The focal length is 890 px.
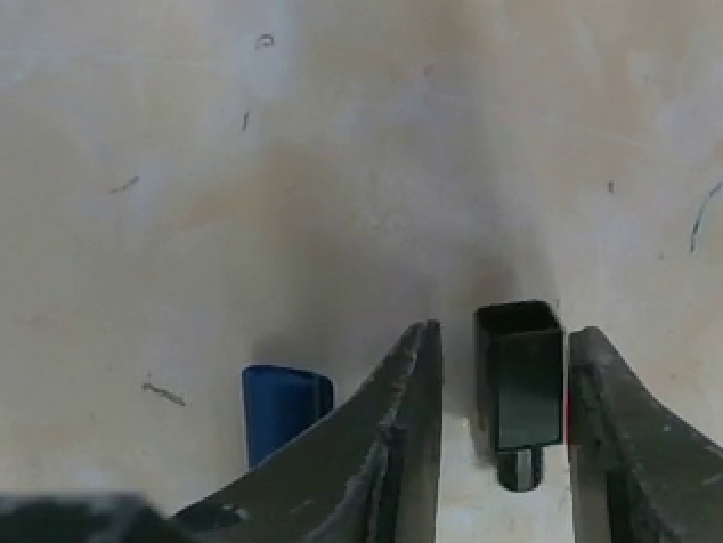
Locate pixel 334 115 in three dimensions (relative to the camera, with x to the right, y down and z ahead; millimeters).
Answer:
(-4, -25, 143)

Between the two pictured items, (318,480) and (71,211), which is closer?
(318,480)

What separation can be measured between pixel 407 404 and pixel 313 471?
0.84 inches

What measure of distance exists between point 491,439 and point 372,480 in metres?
0.068

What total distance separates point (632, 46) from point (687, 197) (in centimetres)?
3.1

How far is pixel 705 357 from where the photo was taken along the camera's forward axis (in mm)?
173

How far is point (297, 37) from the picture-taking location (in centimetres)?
13.9

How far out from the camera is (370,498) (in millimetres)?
84

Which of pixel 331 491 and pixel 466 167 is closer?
pixel 331 491

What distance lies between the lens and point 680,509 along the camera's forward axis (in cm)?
7.3

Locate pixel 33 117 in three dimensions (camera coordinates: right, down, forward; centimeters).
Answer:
(-4.5, -2.2, 13.2)

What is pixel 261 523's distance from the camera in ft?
0.246

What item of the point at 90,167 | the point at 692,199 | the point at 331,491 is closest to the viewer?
the point at 331,491

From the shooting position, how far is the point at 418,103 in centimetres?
14.6

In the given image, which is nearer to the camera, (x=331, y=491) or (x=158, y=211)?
(x=331, y=491)

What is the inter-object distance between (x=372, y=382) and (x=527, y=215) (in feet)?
0.172

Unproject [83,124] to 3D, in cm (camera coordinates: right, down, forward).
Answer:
(-3.9, -2.1, 13.3)

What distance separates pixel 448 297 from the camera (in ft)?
0.506

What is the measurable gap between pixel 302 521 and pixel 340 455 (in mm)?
19

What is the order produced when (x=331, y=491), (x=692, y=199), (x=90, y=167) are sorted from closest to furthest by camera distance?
(x=331, y=491) < (x=90, y=167) < (x=692, y=199)

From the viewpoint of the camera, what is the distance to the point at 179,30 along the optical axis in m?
0.134

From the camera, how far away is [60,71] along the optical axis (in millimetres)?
131
